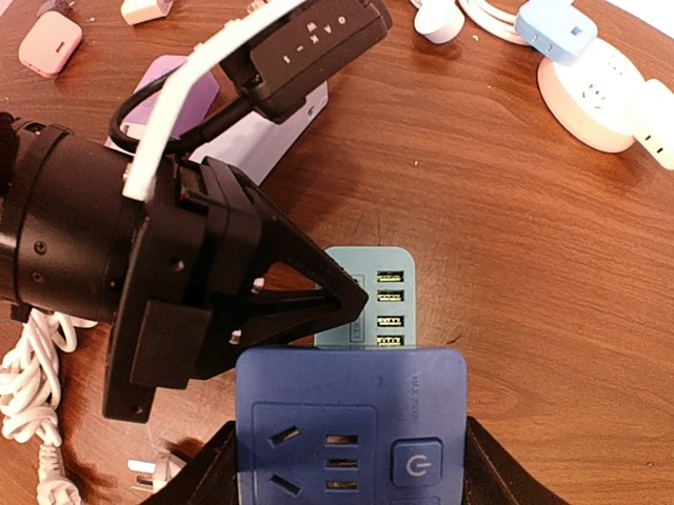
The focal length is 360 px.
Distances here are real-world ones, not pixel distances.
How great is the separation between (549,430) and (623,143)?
207 mm

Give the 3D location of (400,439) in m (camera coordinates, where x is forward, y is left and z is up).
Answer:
(0.078, -0.014, -0.046)

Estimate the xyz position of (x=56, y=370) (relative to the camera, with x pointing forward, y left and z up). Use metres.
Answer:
(0.188, 0.204, -0.086)

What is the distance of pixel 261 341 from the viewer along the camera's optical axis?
4.96 inches

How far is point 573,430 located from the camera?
0.572 feet

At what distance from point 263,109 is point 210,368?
0.282 feet

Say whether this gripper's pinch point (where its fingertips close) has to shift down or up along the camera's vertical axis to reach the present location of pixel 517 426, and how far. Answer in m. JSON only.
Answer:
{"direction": "down", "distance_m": 0.051}

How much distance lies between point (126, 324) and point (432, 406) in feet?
0.241

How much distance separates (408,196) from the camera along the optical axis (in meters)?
0.214

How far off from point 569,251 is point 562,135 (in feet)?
0.294

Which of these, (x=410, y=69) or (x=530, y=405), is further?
(x=410, y=69)

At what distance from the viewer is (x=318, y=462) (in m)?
0.077

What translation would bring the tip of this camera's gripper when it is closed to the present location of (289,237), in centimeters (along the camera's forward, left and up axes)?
(1.6, 1.8, 5.9)

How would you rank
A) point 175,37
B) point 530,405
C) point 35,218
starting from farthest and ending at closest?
point 175,37 → point 530,405 → point 35,218

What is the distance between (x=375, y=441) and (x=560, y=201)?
8.14 inches

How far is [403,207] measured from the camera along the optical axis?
0.212m

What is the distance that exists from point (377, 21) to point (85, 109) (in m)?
0.293

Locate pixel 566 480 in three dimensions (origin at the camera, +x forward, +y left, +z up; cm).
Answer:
(16.7, -14.6, -15.0)

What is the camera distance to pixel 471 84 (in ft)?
0.760

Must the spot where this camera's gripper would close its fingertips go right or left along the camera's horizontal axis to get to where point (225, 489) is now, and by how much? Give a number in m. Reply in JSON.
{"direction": "left", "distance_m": 0.032}

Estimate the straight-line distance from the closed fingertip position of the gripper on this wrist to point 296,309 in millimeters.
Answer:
65

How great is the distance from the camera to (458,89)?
231 mm

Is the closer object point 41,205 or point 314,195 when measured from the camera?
point 41,205

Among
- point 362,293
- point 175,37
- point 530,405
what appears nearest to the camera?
point 362,293

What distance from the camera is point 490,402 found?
183 mm

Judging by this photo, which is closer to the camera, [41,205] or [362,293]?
[41,205]

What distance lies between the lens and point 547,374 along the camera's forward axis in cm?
18.4
